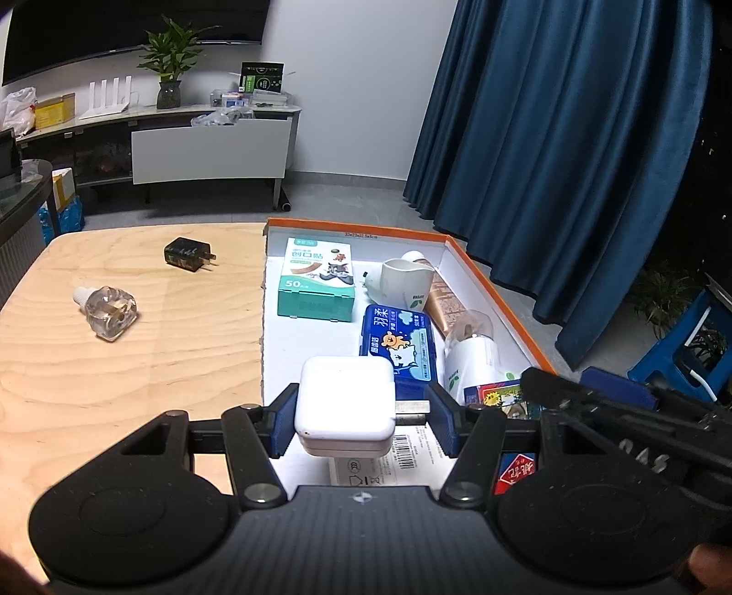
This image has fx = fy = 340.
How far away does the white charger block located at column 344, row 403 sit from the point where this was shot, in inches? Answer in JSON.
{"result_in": 5.1}

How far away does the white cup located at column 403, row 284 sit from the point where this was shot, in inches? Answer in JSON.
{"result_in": 12.1}

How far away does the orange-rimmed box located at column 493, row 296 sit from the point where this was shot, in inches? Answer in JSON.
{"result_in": 13.6}

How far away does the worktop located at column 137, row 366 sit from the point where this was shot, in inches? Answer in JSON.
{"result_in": 9.2}

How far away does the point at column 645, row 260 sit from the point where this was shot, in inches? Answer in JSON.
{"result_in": 28.9}

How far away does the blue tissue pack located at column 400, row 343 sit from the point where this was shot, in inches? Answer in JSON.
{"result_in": 10.7}

